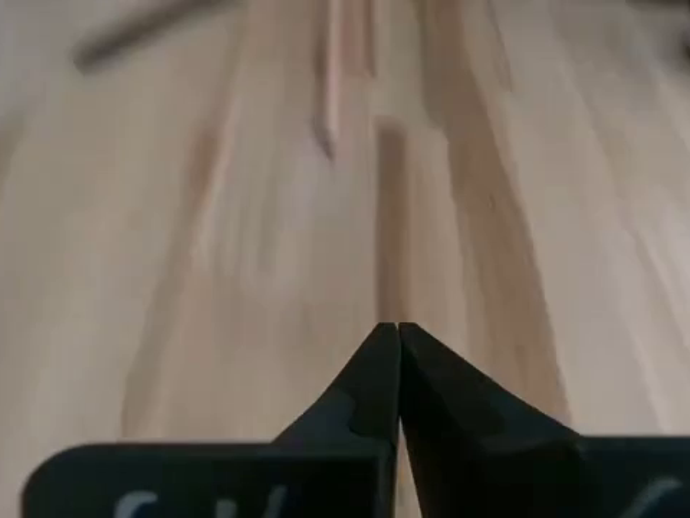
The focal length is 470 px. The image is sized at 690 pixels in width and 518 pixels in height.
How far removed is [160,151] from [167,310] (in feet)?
0.30

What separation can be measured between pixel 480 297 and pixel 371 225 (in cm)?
6.5

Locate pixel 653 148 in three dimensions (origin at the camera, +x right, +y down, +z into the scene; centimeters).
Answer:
(20.7, -7.4, 30.3)

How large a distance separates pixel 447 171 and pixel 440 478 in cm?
21.8

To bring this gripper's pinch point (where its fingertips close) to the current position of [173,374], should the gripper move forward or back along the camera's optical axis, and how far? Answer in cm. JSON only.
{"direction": "forward", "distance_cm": 7.8}

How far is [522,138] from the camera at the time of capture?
291mm

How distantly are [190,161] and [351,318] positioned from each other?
119 mm

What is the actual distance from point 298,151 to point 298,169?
0.01m

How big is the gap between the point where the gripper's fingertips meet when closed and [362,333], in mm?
100

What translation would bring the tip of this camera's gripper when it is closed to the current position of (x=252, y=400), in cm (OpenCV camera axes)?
(-5.0, 3.8, 7.7)

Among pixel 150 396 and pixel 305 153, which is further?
pixel 305 153

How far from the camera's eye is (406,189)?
256 millimetres

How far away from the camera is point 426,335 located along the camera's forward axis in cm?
9.6

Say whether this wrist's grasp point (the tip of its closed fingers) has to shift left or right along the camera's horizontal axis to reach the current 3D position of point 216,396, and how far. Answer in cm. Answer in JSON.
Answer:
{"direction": "left", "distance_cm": 6.4}

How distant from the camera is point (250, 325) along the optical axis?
0.663ft

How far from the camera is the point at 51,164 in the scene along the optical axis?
23.3 cm

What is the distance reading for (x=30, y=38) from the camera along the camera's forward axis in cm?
27.8

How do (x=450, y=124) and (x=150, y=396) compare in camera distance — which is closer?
(x=150, y=396)

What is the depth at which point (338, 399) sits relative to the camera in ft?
0.22

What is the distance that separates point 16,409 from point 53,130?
145mm

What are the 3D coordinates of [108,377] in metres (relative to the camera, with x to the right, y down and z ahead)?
(-0.092, 0.046, 0.183)

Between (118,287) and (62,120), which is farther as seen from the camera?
(62,120)

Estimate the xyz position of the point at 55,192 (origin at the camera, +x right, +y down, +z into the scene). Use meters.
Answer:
(-0.138, -0.032, 0.225)

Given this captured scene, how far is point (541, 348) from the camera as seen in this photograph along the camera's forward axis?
0.21 metres

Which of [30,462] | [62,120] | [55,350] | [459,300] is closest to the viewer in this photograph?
[30,462]

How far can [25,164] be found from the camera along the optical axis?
231 millimetres

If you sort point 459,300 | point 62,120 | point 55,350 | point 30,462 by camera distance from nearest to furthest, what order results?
point 30,462, point 55,350, point 459,300, point 62,120
